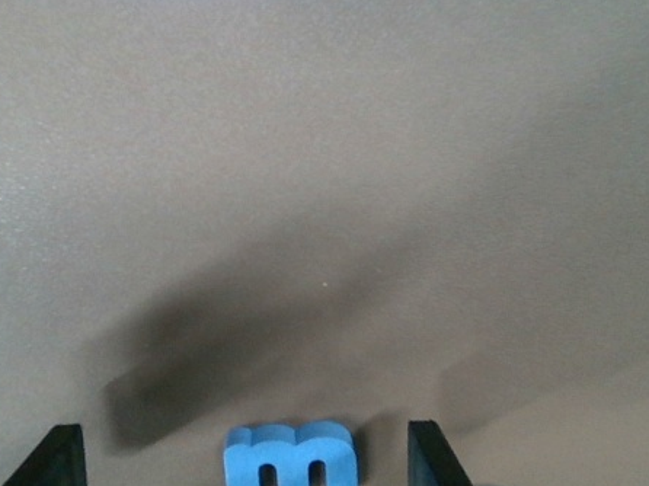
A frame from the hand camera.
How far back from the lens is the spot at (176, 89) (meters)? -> The depth is 0.134 m.
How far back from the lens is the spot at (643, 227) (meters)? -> The depth is 0.155 m.
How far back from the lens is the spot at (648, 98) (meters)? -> The depth is 0.146 m.
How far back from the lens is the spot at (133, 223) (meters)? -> The depth is 0.142 m.
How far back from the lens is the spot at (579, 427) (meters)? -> The depth is 0.170 m.
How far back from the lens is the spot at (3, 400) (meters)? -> The depth is 0.152 m.
